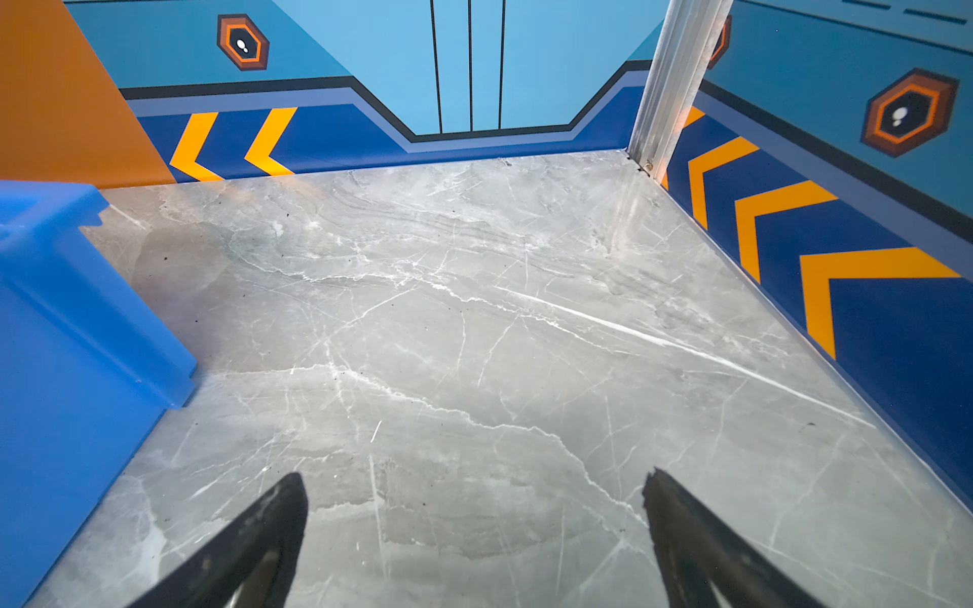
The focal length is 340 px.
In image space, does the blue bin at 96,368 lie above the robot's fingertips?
yes

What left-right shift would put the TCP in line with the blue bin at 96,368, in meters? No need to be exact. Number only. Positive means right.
-0.18

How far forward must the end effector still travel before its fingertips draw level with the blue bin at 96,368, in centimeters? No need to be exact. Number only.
7

